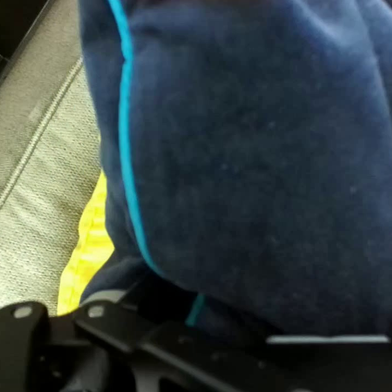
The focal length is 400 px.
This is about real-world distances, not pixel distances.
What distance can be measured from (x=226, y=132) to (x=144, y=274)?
51 millimetres

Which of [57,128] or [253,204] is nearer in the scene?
[253,204]

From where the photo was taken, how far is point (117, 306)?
0.10 meters

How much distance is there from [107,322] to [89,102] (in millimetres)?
330

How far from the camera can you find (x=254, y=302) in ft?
0.30

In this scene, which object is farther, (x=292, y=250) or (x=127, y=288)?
(x=127, y=288)

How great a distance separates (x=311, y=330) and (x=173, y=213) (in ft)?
0.14

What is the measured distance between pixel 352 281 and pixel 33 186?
14.86 inches

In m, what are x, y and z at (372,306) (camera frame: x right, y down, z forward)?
(0.041, 0.026, 0.091)

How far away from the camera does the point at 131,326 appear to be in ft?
0.31

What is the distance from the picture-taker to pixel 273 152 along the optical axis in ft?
0.29

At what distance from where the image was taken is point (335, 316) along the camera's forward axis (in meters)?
0.09

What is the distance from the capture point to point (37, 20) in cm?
65.2

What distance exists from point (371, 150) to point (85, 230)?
0.30m

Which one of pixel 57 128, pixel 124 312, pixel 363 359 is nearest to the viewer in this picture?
pixel 363 359

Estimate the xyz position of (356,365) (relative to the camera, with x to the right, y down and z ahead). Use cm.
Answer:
(3.2, 3.4, 7.9)

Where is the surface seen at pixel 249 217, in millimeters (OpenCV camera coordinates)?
(12, 5, 91)

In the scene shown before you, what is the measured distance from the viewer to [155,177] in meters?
0.09

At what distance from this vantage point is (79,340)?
0.10m

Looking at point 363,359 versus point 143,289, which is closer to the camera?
point 363,359

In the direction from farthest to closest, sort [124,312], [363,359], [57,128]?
[57,128] > [124,312] > [363,359]

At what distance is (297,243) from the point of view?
8.9cm
